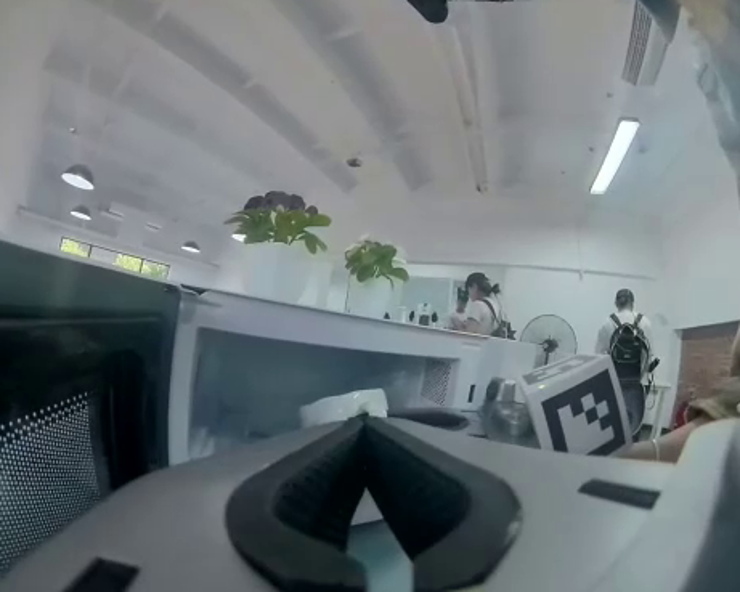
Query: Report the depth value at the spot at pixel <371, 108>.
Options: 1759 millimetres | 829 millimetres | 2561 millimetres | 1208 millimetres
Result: 2561 millimetres
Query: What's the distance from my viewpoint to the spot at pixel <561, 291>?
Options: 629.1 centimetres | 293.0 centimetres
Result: 293.0 centimetres
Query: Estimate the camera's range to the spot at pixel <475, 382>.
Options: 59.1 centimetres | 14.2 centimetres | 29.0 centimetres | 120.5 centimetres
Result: 29.0 centimetres
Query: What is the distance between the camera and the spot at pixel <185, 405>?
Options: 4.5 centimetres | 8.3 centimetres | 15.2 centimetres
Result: 15.2 centimetres
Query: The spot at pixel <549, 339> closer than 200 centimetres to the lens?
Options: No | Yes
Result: No
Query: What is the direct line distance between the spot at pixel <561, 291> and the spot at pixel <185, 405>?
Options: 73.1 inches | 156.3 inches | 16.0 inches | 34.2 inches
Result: 156.3 inches
